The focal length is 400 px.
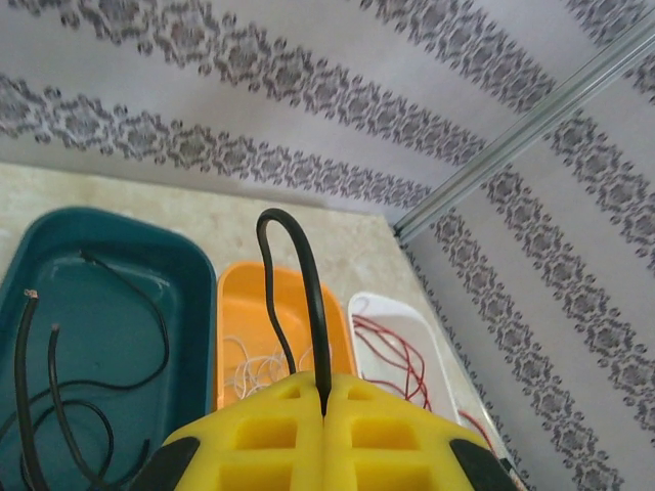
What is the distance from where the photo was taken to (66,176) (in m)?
0.44

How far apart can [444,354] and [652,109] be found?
1.580 ft

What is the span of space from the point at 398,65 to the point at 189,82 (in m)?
0.25

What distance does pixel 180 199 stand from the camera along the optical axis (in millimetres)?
524

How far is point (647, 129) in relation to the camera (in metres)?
0.58

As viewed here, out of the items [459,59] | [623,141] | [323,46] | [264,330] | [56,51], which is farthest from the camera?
[623,141]

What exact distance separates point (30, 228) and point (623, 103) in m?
0.78

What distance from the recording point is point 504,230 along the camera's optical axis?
73.7 centimetres

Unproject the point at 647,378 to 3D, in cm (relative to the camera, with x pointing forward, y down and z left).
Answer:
(57.7, 18.9, -47.4)

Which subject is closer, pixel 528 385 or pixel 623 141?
pixel 623 141

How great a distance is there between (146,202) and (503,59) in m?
0.51

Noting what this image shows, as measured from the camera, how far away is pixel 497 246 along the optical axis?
2.441ft

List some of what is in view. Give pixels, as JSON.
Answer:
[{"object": "black cable", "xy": [309, 297]}]

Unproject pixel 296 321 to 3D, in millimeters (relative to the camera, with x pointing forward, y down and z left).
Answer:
(518, 94, 31)

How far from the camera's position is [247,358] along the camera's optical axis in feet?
1.47

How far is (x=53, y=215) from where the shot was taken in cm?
33.9

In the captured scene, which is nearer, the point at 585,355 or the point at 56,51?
the point at 56,51

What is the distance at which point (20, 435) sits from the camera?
285 mm
